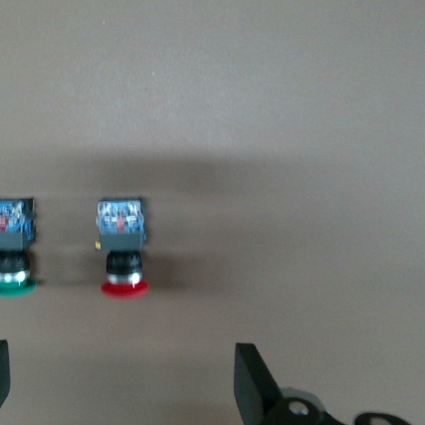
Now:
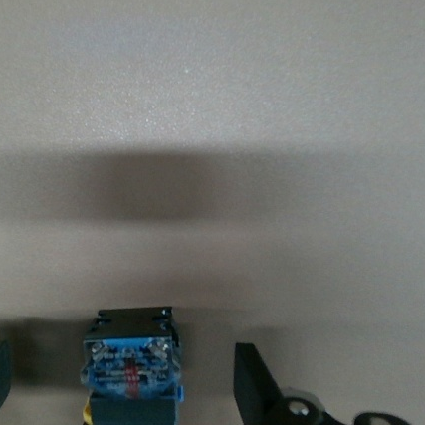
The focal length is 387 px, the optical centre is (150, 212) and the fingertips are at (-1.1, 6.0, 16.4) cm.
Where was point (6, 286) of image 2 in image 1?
[56, 183]
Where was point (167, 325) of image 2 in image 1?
[138, 198]
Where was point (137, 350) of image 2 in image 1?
[123, 207]
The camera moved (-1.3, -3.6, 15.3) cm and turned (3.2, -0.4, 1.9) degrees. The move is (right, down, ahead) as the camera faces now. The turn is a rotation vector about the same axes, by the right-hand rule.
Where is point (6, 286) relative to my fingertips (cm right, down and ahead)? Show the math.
In image 1: (56, 183)
Lens distortion: small
Without the rotation = (56, 183) rotated by (-3.2, 0.4, -1.9) degrees = (59, 208)
Shift in y = 208 - 286 = -78 px
Pixels from centre = 208 - 212 = -4 px
Depth = (focal length * move down - pixels from centre * move ahead) / shift = (387 * (-3.6) - (-4) * 15.3) / (-78) = (-1393.2 - (-61.2)) / (-78) = -1332 / (-78) = 17.1 cm
Right of the camera = (x - centre x) * depth / focal length = (6 - 150) * 17.1 / 387 = -6.4 cm
Down from the camera = (y - centre y) * depth / focal length = (286 - 212) * 17.1 / 387 = 3.3 cm
Offset = (right, down, depth) - fingertips = (-6.4, 3.3, 17.1) - (-1.1, 6.0, 16.4) = (-5.3, -2.7, 0.7) cm
Between the fingers? no
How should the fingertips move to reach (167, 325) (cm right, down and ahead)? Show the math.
In image 1: (138, 198)
Lens distortion: small
Without the rotation = (138, 198) rotated by (-3.2, 0.4, -1.9) degrees = (141, 220)
Shift in y = 220 - 325 = -105 px
Pixels from centre = 220 - 212 = 8 px
Depth = (focal length * move down - pixels from centre * move ahead) / shift = (387 * (-3.6) - 8 * 15.3) / (-105) = (-1393.2 - 122.4) / (-105) = -1515.6 / (-105) = 14.4 cm
Right of the camera = (x - centre x) * depth / focal length = (167 - 150) * 14.4 / 387 = 0.6 cm
Down from the camera = (y - centre y) * depth / focal length = (325 - 212) * 14.4 / 387 = 4.2 cm
Offset = (right, down, depth) - fingertips = (0.6, 4.2, 14.4) - (-1.1, 6.0, 16.4) = (1.7, -1.8, -2.0) cm
Between the fingers? no
